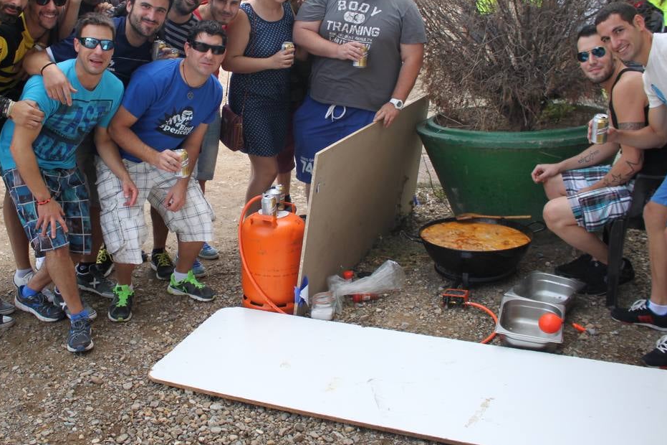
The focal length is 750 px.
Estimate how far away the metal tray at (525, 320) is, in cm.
370.1
